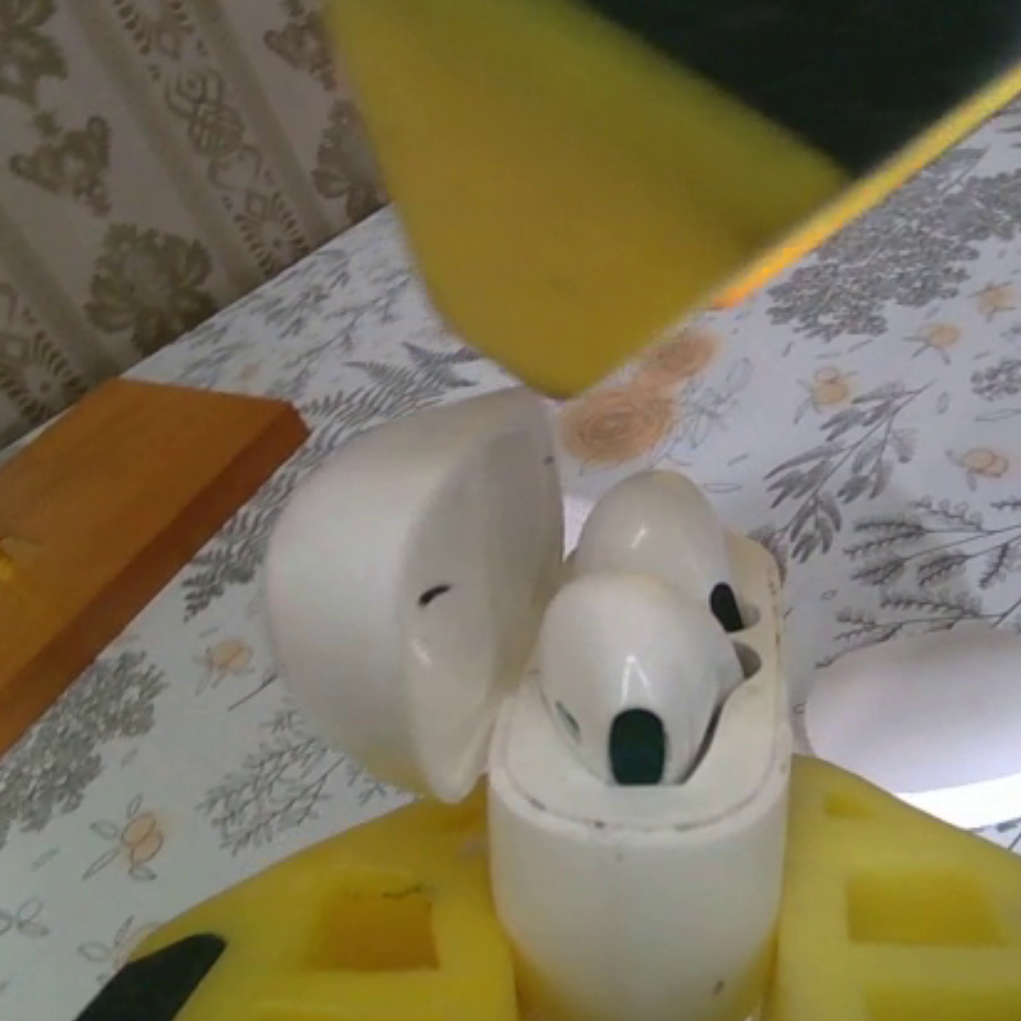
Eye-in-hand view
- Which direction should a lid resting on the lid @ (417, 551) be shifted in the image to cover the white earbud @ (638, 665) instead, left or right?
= right
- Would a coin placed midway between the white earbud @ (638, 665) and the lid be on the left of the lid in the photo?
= no
